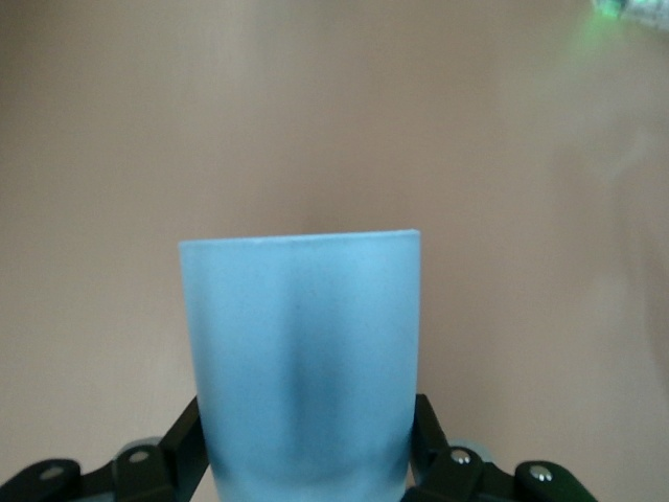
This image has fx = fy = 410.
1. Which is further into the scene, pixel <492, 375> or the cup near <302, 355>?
pixel <492, 375>
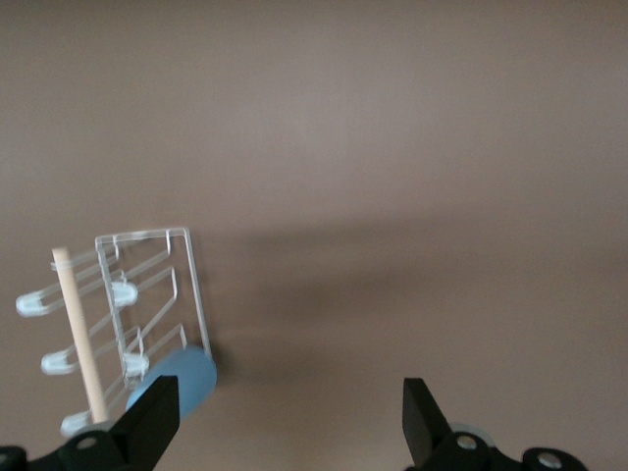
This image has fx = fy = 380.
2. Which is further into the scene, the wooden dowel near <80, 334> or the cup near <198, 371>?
cup
